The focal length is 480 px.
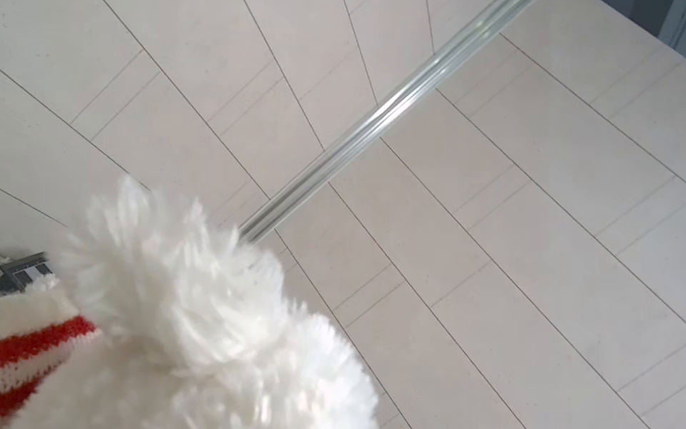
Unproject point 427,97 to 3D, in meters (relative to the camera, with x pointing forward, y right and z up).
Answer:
(0.960, 0.141, 0.188)

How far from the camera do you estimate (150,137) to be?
0.671 meters

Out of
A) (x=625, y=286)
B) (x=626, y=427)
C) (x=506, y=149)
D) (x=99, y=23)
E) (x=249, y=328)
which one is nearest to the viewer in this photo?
(x=249, y=328)

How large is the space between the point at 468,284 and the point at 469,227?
9.1 cm

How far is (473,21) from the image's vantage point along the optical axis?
95.3 centimetres

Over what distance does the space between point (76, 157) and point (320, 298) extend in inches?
17.97

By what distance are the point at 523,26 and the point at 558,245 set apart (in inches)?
14.91

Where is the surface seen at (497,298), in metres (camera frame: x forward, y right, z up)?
(0.793, 0.231, -0.129)

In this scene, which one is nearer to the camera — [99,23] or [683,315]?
[99,23]

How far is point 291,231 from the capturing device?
926mm

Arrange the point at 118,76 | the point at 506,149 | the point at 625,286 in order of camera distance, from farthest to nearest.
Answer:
the point at 506,149, the point at 625,286, the point at 118,76

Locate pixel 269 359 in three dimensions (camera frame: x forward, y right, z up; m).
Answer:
(0.082, -0.013, -0.024)

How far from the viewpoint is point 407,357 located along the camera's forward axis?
78.7cm

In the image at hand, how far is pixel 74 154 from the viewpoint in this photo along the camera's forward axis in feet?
2.002

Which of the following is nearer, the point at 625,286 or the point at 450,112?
the point at 625,286

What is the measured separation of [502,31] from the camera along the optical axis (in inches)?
38.41

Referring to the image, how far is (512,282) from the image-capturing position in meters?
0.798

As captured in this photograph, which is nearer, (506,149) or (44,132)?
(44,132)

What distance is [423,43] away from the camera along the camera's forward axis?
2.982 ft

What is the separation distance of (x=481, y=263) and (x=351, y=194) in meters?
0.255

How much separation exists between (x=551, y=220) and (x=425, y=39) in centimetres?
34.8

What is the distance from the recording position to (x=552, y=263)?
79.6cm

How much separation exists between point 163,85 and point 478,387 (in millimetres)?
611
